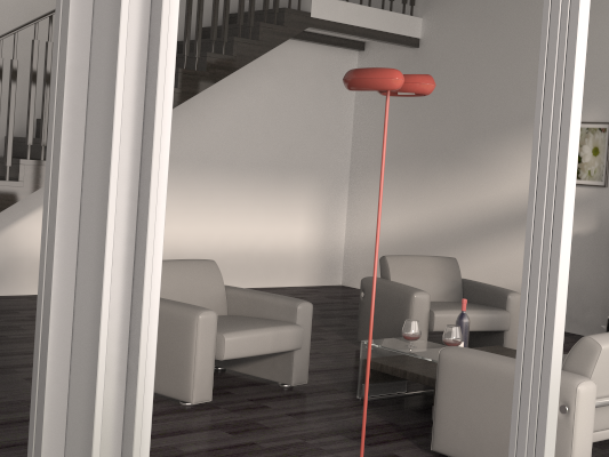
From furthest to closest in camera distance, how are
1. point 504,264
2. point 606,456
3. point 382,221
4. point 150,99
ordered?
point 382,221 > point 504,264 > point 606,456 > point 150,99

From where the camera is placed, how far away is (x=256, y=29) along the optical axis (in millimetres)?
9449

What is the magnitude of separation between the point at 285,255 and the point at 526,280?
7.77m

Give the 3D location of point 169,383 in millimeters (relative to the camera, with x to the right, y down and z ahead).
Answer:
(-733, 845, 5628)

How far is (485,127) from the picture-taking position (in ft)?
32.7

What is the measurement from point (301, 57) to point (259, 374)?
5.45 meters

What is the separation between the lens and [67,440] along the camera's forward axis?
2.34 metres

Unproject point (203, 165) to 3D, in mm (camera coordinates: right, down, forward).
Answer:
(-1016, -646, 10360)

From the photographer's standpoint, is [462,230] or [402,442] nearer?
[402,442]

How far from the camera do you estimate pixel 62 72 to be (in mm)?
2274

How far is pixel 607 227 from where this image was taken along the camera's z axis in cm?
883

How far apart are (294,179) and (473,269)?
2274 millimetres

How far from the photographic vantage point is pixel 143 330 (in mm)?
2293

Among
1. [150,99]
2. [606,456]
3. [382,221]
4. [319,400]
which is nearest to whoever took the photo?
[150,99]

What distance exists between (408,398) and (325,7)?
4942mm

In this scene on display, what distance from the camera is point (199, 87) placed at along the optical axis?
358 inches

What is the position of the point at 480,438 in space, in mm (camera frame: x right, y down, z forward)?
(806, 960, 4622)

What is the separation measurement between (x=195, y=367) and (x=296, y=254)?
5.73 m

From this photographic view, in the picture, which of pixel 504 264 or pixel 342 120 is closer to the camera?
pixel 504 264

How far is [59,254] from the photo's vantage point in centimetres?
229

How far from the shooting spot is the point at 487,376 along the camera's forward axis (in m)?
4.60

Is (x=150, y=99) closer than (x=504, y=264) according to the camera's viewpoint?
Yes

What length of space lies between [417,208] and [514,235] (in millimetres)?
1357
